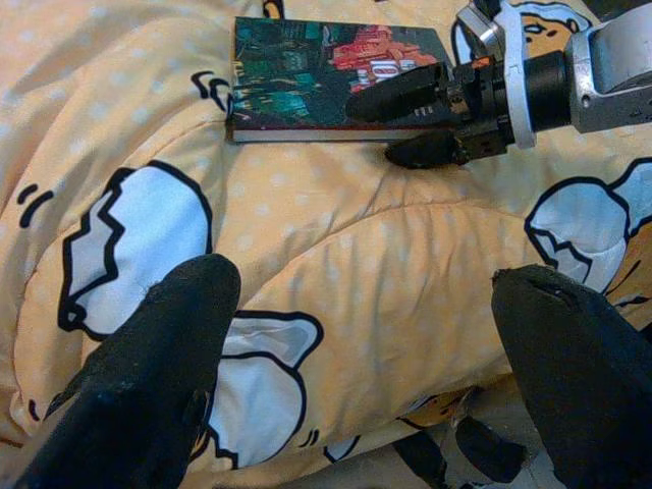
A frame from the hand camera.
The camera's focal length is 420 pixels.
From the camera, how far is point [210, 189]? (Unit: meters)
The scene depth at point [210, 189] is 0.285 m.
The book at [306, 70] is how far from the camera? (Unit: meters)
The range from the camera to the book at [306, 70] is 0.363 m.
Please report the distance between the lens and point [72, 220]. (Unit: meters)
The camera is separated from point [72, 220] by 0.255 m.
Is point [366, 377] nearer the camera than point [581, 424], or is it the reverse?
Weighing point [366, 377] against point [581, 424] for camera distance, the nearer is point [581, 424].
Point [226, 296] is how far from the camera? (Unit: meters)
Point [226, 296] appears at a camera distance of 0.096 m.
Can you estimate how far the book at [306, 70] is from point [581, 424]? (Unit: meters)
The segment joining point [581, 424] and the book at [306, 70] has a length of 0.352 m.
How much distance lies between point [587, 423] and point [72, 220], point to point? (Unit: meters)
The Euclidean distance from point [587, 423] to point [72, 220] measures 0.279 m.
